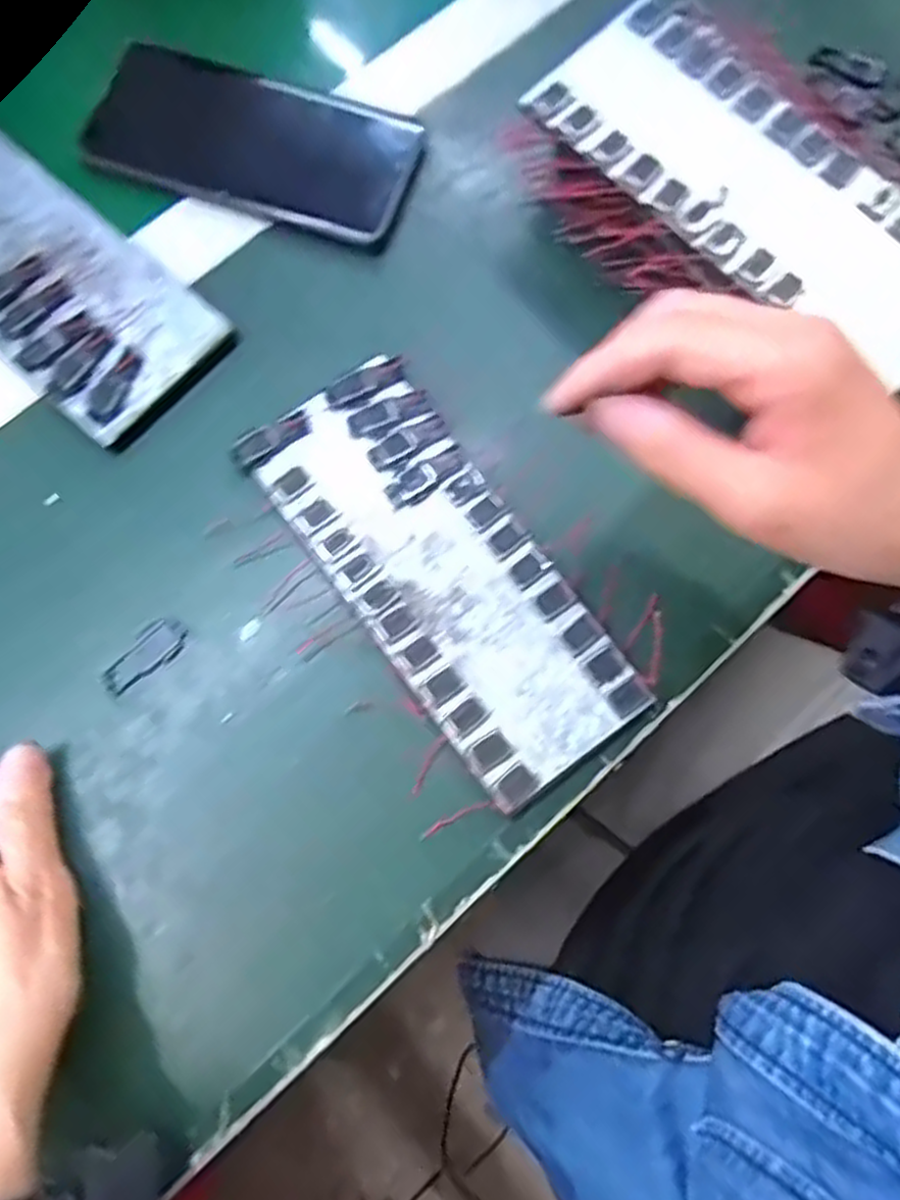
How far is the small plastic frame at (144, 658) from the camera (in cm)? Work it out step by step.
Edge pixels: (107, 691), (182, 623)
True span parallel to the image plane: about 4.4 cm
Apparent span = sqrt((182 - 107)^2 + (691 - 623)^2) = 101 px
Focal length: about 800 px
Distance from the camera = focal length * true span / apparent span = 800 * 4.4 / 101 = 34.9 cm
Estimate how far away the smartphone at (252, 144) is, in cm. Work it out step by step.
Edge pixels: (100, 98), (410, 191)
True span parallel to the image plane: about 16.4 cm
Apparent span = sqrt((410 - 100)^2 + (191 - 98)^2) = 324 px
Distance from the camera = focal length * true span / apparent span = 800 * 16.4 / 324 = 40.5 cm
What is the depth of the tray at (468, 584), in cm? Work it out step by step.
Edge pixels: (305, 400), (580, 762)
True span parallel to the image plane: about 19.9 cm
Apparent span = sqrt((580 - 305)^2 + (762 - 400)^2) = 455 px
Distance from the camera = focal length * true span / apparent span = 800 * 19.9 / 455 = 35.0 cm
